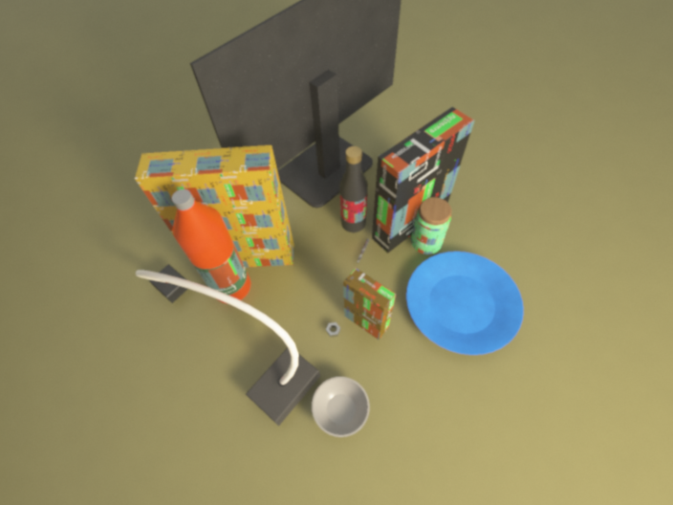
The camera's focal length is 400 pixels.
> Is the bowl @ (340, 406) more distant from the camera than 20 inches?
yes
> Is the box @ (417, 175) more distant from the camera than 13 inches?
yes
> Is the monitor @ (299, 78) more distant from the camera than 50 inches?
no
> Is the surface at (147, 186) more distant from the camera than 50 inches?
no
